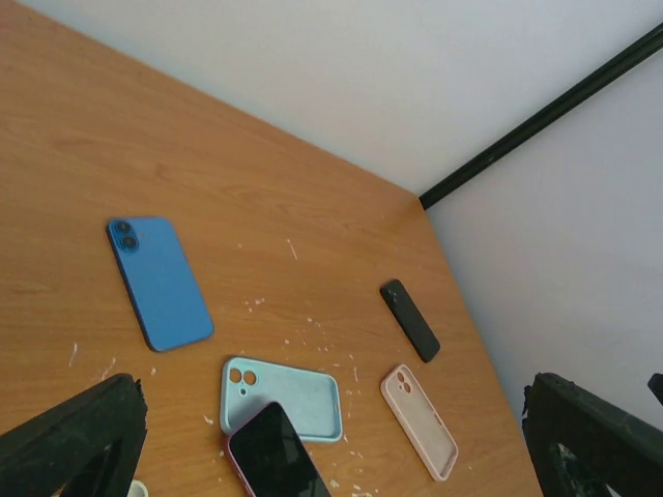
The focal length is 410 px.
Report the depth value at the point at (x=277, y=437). Approx. 390 millimetres.
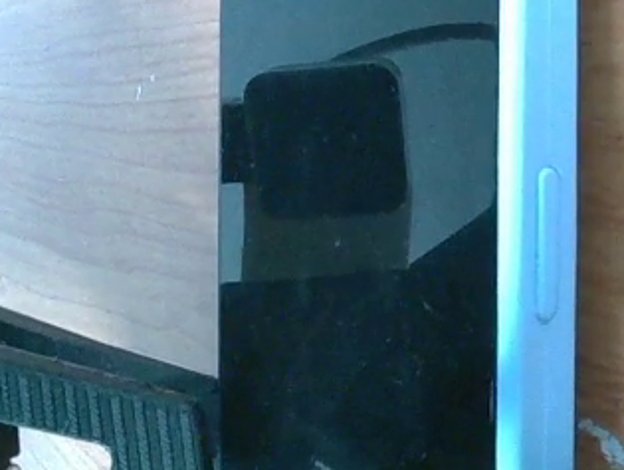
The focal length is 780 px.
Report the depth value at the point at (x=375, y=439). Approx. 109 millimetres.
